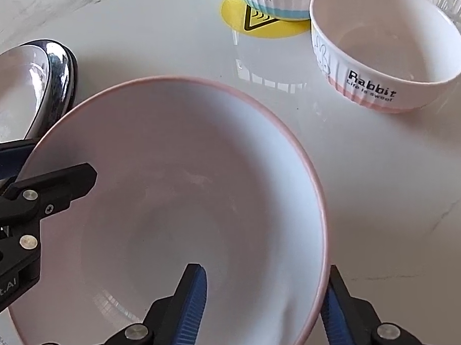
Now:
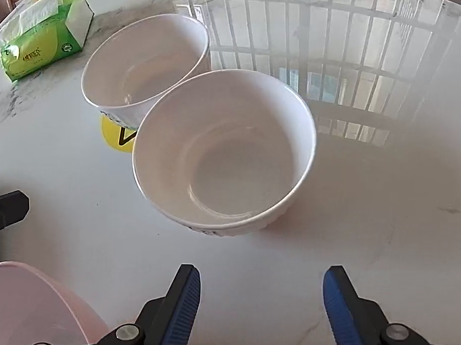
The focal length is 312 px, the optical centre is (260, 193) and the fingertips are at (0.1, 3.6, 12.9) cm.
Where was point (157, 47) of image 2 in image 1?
out of view
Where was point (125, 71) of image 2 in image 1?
out of view
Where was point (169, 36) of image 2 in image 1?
out of view
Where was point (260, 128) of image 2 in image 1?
[398, 36]
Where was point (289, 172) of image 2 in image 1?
[422, 75]
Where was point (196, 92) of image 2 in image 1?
out of view
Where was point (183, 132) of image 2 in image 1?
[334, 21]
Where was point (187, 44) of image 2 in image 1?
out of view
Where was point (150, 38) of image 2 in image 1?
out of view
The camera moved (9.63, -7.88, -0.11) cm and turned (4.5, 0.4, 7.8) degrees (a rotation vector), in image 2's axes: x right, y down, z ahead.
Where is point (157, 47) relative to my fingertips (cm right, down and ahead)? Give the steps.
In image 1: out of view, so can't triangulate
Estimated depth ≈ 26.6 cm
Right of the camera ≈ -9.9 cm
Down from the camera ≈ -14.2 cm
Offset = (right, down, depth) - fingertips = (-9.9, -14.2, 26.6) - (0.1, 3.6, 12.9) = (-10.0, -17.8, 13.7) cm
Between the fingers? no
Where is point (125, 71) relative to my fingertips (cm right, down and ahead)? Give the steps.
In image 1: out of view, so can't triangulate
Estimated depth ≈ 26.4 cm
Right of the camera ≈ -13.0 cm
Down from the camera ≈ -11.8 cm
Offset = (right, down, depth) - fingertips = (-13.0, -11.8, 26.4) - (0.1, 3.6, 12.9) = (-13.1, -15.4, 13.5) cm
Between the fingers? no
